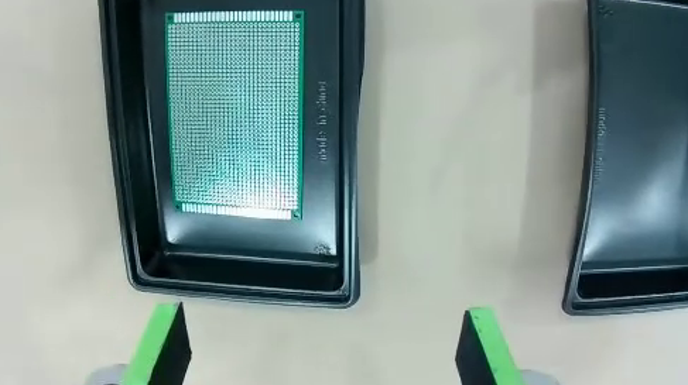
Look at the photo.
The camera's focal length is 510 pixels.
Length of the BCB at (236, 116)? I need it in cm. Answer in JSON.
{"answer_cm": 11.9}

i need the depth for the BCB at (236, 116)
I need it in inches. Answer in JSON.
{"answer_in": 11.1}

